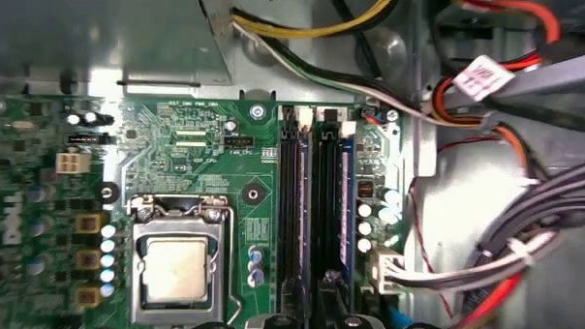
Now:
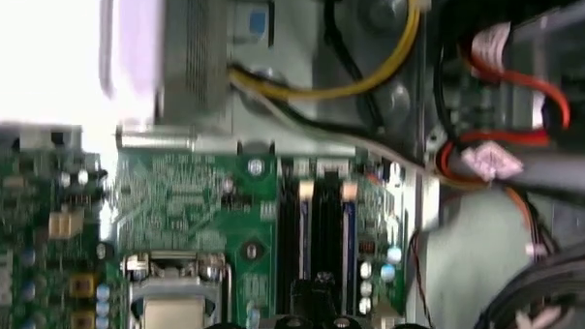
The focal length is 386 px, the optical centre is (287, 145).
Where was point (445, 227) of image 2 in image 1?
[442, 178]
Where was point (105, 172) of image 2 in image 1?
[111, 117]
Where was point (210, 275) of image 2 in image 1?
[213, 217]
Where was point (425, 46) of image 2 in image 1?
[421, 0]
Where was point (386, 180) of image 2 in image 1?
[384, 126]
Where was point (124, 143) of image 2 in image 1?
[129, 90]
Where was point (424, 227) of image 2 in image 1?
[422, 174]
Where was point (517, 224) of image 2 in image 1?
[513, 176]
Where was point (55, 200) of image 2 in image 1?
[63, 143]
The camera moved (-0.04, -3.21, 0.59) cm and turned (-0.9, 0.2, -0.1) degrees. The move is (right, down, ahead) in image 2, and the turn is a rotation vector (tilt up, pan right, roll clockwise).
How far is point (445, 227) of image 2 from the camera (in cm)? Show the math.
In image 1: (442, 178)
Lens distortion: small
Without the rotation = (442, 178) rotated by (0.9, -0.2, 0.1) degrees = (440, 172)
Shift in y = 172 - 227 = -55 px
Pixels from centre = 172 - 145 = 27 px
Depth = (focal length * move down - pixels from centre * move ahead) / shift = (386 * (-3.21) - 27 * 0.59) / (-55) = (-1239.06 - 15.93) / (-55) = -1254.99 / (-55) = 22.8 cm
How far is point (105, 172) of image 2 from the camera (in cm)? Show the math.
In image 1: (111, 117)
Lens distortion: small
Without the rotation = (111, 117) rotated by (0.9, -0.2, 0.1) degrees = (109, 111)
Shift in y = 111 - 172 = -61 px
Pixels from centre = 111 - 145 = -34 px
Depth = (focal length * move down - pixels from centre * move ahead) / shift = (386 * (-3.21) - (-34) * 0.59) / (-61) = (-1239.06 - (-20.06)) / (-61) = -1219 / (-61) = 20.0 cm
